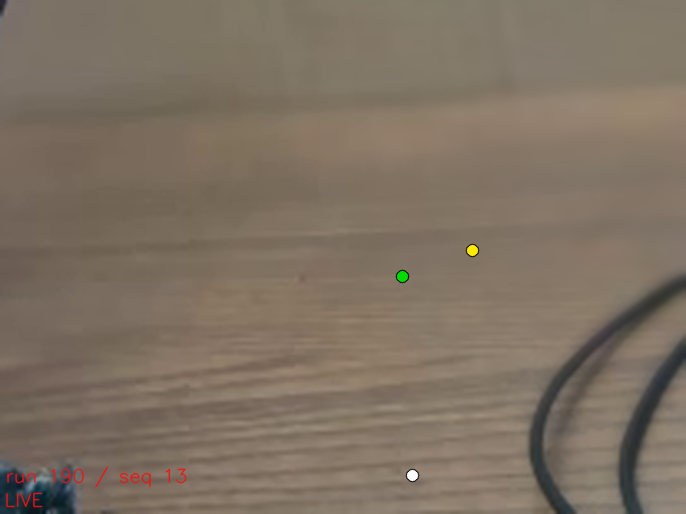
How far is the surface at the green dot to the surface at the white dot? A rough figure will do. 131 mm.
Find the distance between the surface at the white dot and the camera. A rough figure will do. 386 mm.
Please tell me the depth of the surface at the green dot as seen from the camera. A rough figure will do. 499 mm.
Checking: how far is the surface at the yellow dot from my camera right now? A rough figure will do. 503 mm.
